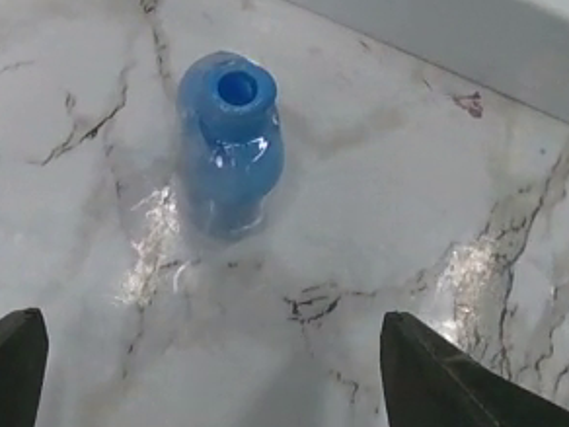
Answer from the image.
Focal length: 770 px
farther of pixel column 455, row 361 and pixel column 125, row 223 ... pixel column 125, row 223
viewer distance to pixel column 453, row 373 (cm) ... 11.1
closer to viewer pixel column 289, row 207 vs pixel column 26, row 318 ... pixel column 26, row 318
